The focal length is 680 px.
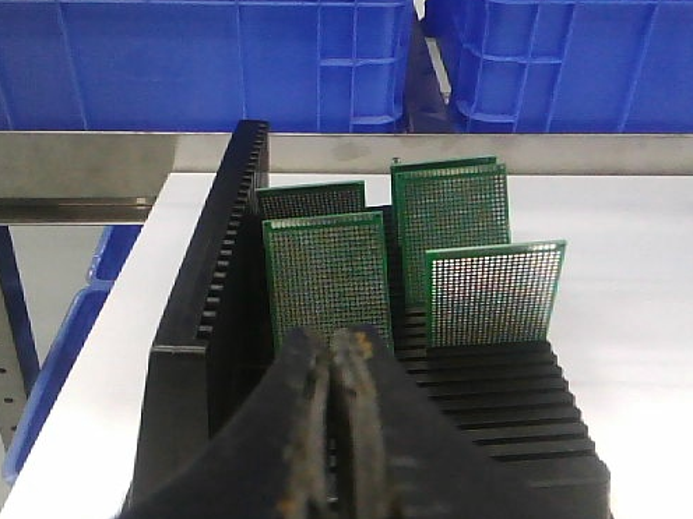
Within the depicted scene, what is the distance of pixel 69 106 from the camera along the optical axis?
1.891 feet

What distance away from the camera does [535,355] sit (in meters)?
0.345

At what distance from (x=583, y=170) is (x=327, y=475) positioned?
0.571 m

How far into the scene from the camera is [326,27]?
537 mm

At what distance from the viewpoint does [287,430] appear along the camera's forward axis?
0.086 m

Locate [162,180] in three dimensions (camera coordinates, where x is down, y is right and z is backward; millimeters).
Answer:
(-71, -166, -612)

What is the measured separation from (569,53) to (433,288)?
336mm

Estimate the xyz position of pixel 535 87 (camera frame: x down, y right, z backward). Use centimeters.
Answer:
(-14.6, 16.0, -57.9)

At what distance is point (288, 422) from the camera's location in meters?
0.089

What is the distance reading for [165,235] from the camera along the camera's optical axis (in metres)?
0.507

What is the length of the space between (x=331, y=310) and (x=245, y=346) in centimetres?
4.7

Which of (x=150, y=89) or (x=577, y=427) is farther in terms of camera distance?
(x=150, y=89)

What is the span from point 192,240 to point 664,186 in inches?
17.60

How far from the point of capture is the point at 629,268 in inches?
19.00

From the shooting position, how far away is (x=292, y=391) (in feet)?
0.323

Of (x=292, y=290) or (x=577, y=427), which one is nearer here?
(x=577, y=427)

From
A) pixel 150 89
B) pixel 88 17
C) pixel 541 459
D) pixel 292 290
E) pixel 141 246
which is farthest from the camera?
pixel 150 89

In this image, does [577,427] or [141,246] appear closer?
[577,427]

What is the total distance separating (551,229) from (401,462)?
0.480 meters

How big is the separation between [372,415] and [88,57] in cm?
53.8

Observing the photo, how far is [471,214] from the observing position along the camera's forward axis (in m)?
0.378

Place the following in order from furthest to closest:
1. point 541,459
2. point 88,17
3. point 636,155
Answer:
point 636,155
point 88,17
point 541,459

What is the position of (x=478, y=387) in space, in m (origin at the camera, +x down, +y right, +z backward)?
(0.060, 0.062, -0.329)
